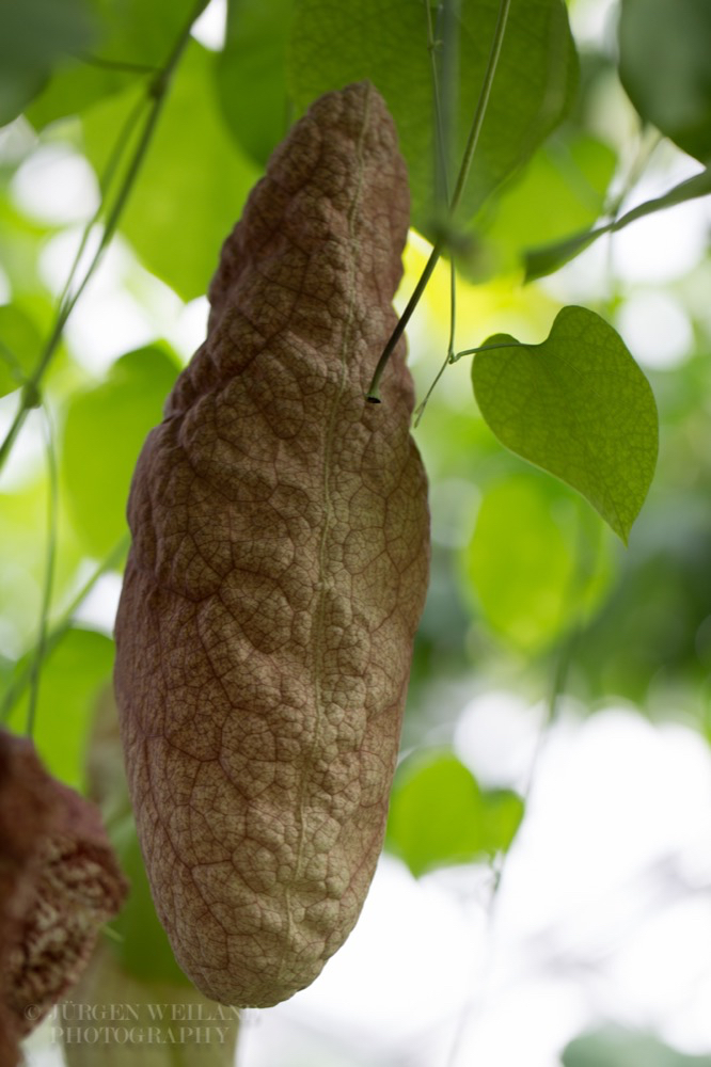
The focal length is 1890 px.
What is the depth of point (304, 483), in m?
0.493
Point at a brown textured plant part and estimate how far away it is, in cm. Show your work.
Position in the image: (275, 576)
Opposite edges: (237, 999), (327, 96)
Span in pixels = √((327 - 237)² + (999 - 96)²) = 907 px
Physical span ≈ 23.7 cm
Distance = focal length × physical span / span in pixels = 1890 × 23.7 / 907 = 49.4 cm
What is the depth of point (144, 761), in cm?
49.6
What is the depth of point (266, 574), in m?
0.487
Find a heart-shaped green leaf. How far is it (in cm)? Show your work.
Position in the image: (574, 410)
Opposite edges: (508, 335), (643, 502)
Span in pixels = √((643 - 508)² + (502 - 335)²) = 215 px
Physical span ≈ 6.0 cm
Distance = focal length × physical span / span in pixels = 1890 × 6.0 / 215 = 52.7 cm
